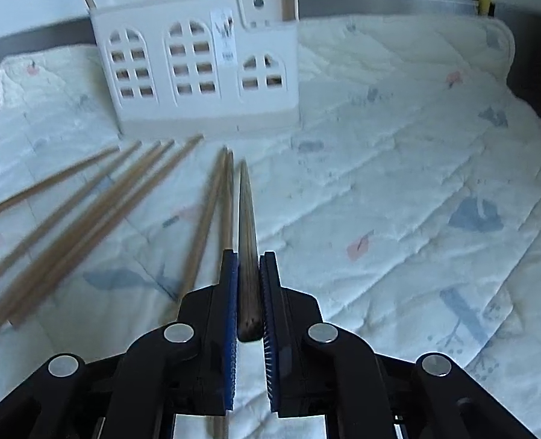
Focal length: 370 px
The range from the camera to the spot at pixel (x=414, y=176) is 11.4 inches.
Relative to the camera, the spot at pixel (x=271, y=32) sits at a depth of 11.4 inches.
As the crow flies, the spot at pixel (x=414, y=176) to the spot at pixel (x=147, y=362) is 10.7 inches.
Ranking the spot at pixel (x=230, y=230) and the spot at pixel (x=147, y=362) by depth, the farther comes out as the spot at pixel (x=230, y=230).
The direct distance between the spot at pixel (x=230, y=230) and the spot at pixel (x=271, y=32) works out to 6.8 inches.
